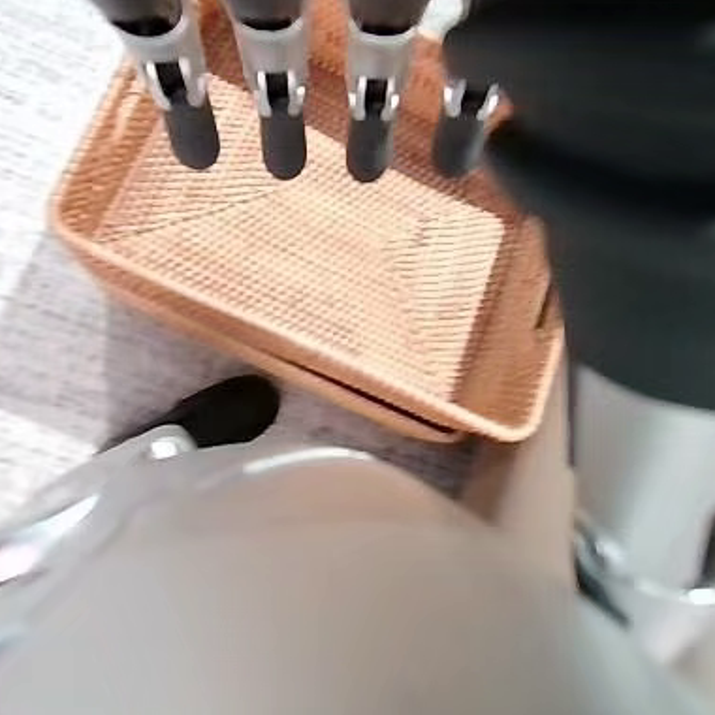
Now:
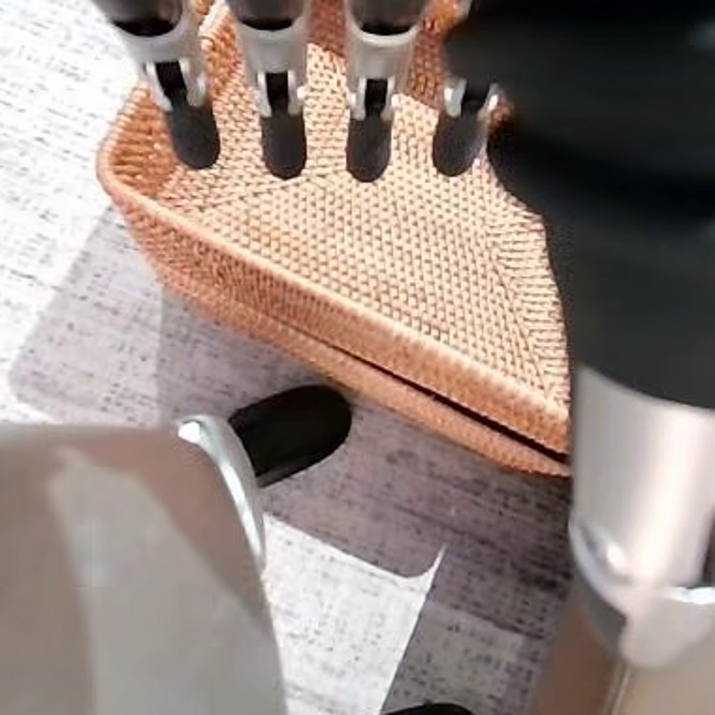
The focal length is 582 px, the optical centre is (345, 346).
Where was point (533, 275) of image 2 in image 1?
[423, 282]
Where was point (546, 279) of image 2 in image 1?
[433, 286]
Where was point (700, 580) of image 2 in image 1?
on the gripper
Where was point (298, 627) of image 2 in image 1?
hidden
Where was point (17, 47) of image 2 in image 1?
out of view
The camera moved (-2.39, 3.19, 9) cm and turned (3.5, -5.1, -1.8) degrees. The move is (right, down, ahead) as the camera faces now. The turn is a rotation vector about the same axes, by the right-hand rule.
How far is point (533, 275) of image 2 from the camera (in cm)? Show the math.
Match in image 1: (423, 282)
Lens distortion: small
Corrected for the turn = (423, 282) rotated by (-3.5, 5.1, 1.8) degrees = (477, 320)
Disparity in x = 477 − 533 = -56 px
Pixels from centre = 477 − 345 = 132 px
Depth = (focal length × move right − pixels from centre × move ahead) ÷ disparity = (582 × (-2.39) − 132 × 9) ÷ (-56) = (-1390.98 − 1188) ÷ (-56) = -2578.98 ÷ (-56) = 46.1 cm
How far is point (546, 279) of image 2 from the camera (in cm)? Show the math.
Match in image 1: (433, 286)
Lens distortion: small
Corrected for the turn = (433, 286) rotated by (-3.5, 5.1, 1.8) degrees = (488, 325)
Disparity in x = 488 − 546 = -58 px
Pixels from centre = 488 − 345 = 143 px
Depth = (focal length × move right − pixels from centre × move ahead) ÷ disparity = (582 × (-2.39) − 143 × 9) ÷ (-58) = (-1390.98 − 1287) ÷ (-58) = -2677.98 ÷ (-58) = 46.2 cm
